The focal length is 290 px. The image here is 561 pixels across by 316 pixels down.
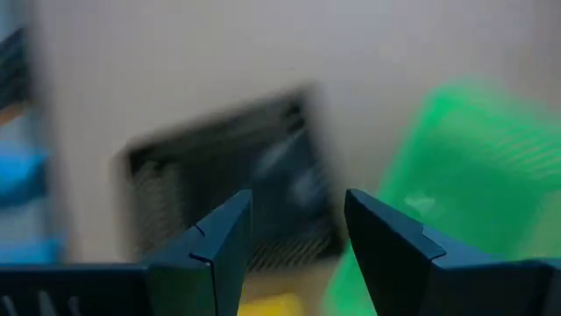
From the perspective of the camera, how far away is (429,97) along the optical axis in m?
0.219

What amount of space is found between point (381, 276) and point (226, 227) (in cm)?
4.6

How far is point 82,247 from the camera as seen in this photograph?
30.7cm

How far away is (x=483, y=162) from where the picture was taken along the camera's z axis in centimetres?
20.3

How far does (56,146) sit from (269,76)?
270 millimetres

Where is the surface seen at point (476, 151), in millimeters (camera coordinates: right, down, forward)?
(143, -5, 205)

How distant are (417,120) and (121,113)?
293 mm

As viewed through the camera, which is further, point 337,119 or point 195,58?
point 195,58

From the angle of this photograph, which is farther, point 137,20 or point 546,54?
point 137,20

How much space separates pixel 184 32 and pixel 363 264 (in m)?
0.288

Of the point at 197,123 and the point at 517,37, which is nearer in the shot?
the point at 517,37

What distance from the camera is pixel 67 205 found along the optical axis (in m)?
0.319

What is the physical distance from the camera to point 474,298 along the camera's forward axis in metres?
0.049

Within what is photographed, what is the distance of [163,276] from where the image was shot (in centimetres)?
3.6

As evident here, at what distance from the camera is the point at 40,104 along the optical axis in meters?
0.346

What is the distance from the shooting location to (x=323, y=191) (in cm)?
23.6

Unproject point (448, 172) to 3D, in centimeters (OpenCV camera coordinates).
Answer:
(12.5, 1.0, 21.0)

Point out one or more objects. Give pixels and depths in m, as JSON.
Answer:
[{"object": "black basket", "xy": [237, 180], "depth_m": 0.258}]
